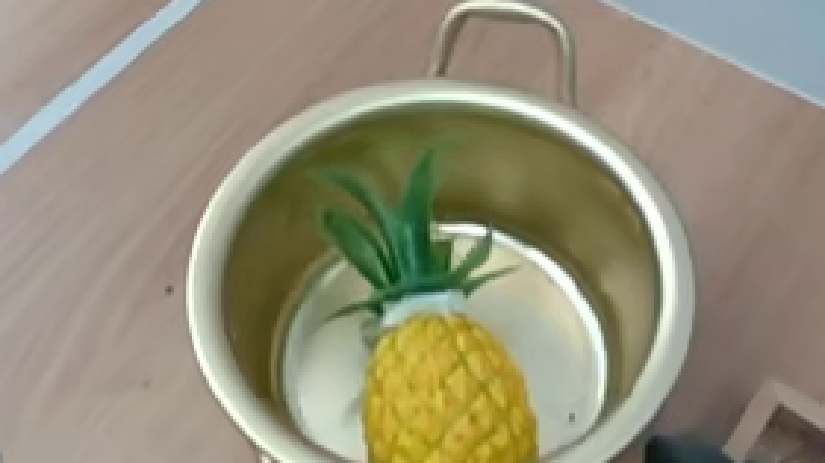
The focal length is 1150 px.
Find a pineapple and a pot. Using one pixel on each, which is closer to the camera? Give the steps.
Pineapple: pixel (449, 396), depth ≈ 36.1 cm
Pot: pixel (593, 311), depth ≈ 43.5 cm
Comparison: 36.1 < 43.5
Answer: pineapple
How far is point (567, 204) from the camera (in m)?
0.432
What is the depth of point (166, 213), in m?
0.479
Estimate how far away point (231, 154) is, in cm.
49.7
